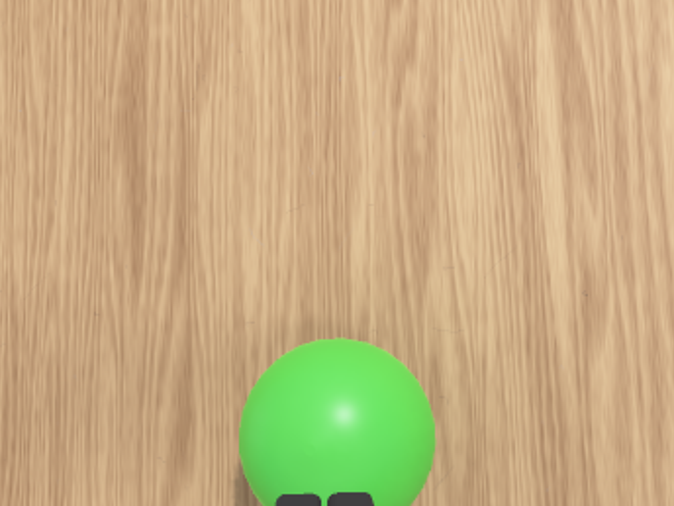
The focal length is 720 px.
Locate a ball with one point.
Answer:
(337, 428)

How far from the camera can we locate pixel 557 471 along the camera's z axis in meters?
0.257

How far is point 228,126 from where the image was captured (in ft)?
1.006

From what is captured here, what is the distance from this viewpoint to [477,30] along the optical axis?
285 millimetres

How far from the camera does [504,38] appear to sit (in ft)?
0.925

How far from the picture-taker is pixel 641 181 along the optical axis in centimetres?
26.3

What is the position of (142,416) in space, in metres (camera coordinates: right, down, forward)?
(-0.081, 0.068, 0.300)

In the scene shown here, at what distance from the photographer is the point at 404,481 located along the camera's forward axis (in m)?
0.220

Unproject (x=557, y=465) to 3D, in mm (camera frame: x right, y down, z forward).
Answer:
(80, 77, 257)

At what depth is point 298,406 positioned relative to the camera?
0.218 meters

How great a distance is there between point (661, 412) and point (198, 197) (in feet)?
0.652

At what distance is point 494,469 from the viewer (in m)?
0.262
